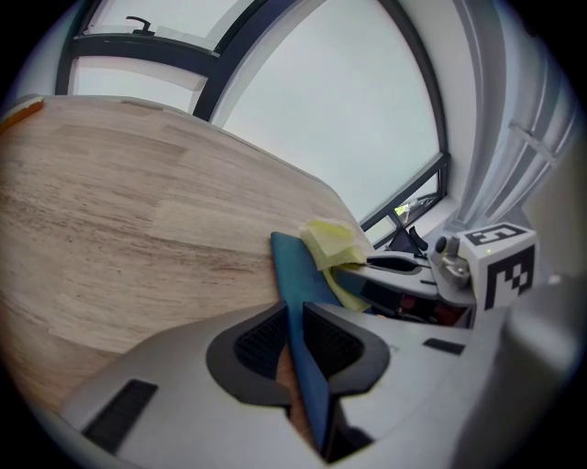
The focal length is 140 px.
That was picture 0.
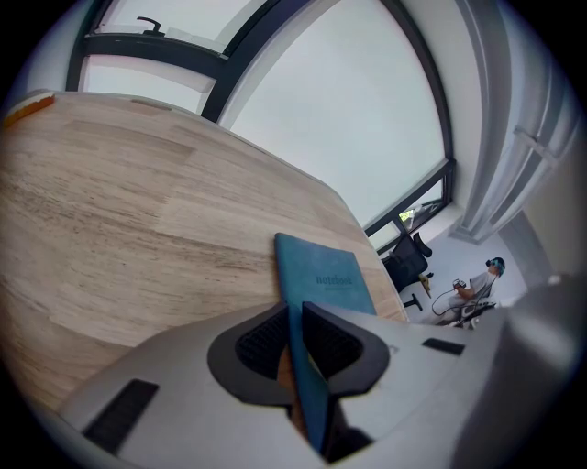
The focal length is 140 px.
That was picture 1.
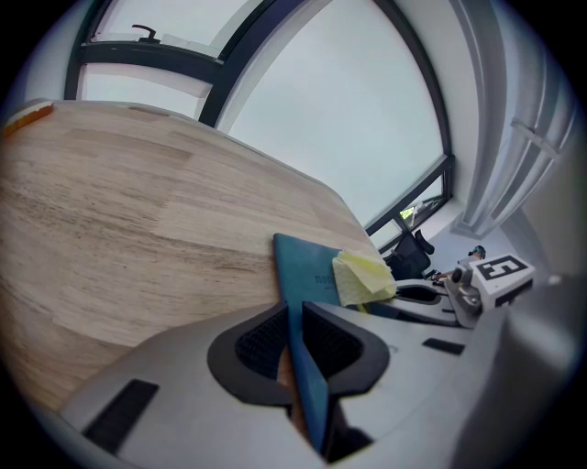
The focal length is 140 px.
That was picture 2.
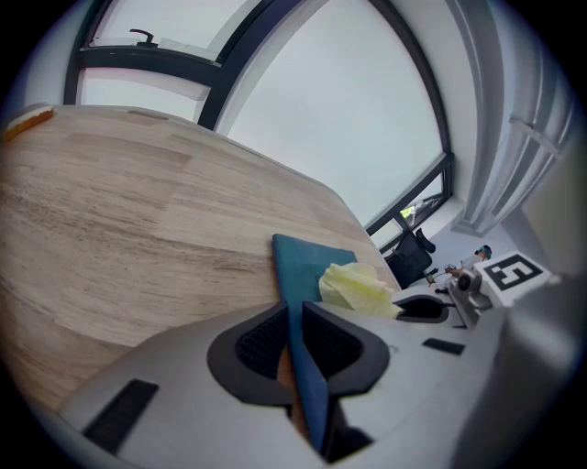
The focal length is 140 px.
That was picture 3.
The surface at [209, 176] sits 16.4 centimetres from the camera.
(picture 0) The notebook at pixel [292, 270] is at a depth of 13.1 centimetres.
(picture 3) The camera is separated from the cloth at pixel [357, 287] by 11.3 centimetres.
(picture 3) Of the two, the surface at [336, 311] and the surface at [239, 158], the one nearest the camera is the surface at [336, 311].
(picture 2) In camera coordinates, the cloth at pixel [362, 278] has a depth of 13.6 centimetres.
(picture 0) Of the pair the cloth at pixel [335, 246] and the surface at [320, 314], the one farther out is the cloth at pixel [335, 246].
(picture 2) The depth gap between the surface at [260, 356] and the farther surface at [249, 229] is 8.0 centimetres.
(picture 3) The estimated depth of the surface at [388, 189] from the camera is 112.5 centimetres.
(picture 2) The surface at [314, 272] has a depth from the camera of 14.6 centimetres.
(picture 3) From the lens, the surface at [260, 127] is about 59.7 centimetres away.
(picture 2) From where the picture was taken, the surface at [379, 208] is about 130.9 centimetres away.
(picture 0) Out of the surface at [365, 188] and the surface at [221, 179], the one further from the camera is the surface at [365, 188].
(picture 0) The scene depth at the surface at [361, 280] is 11.8 centimetres.
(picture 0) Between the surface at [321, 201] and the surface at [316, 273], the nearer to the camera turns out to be the surface at [316, 273].
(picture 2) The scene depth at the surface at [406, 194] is 116.3 centimetres.
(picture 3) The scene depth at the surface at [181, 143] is 17.2 centimetres.
